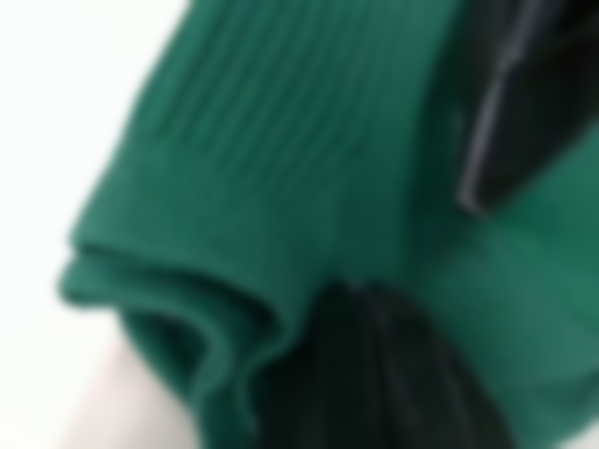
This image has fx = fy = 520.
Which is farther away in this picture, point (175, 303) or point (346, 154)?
Point (346, 154).
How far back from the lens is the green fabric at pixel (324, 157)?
Around 0.084 m.
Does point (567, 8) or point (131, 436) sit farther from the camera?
I'd go with point (131, 436).
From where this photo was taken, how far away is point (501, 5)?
Depth: 0.068 m.
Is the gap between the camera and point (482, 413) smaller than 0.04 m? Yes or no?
No
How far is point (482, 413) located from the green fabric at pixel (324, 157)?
My estimate is 0.044 m.
